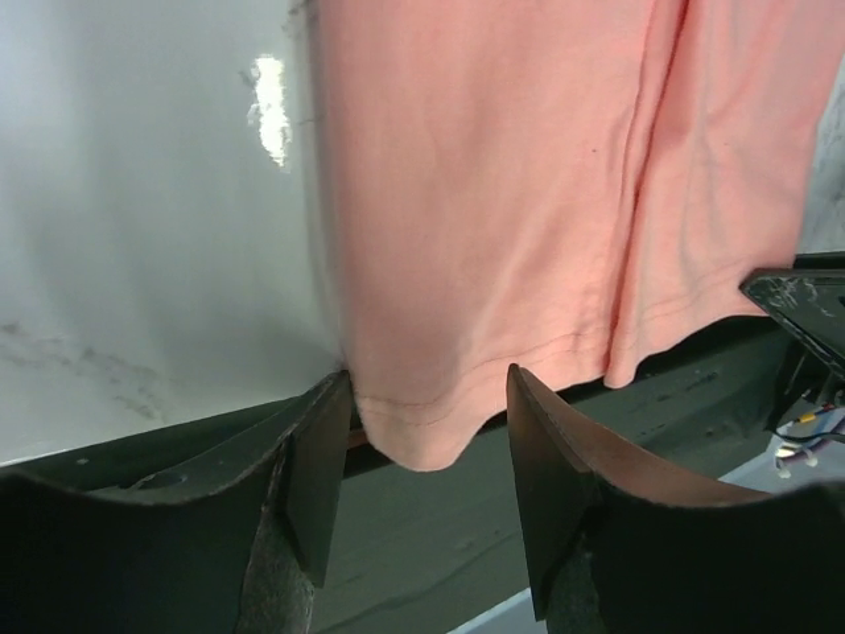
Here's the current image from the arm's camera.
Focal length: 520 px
Counting only the direction the gripper points, the salmon-pink t-shirt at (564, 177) is ahead of the jaw tips by 6 centimeters.
The lateral shift required before the jaws line up with the salmon-pink t-shirt is 4 centimeters right.
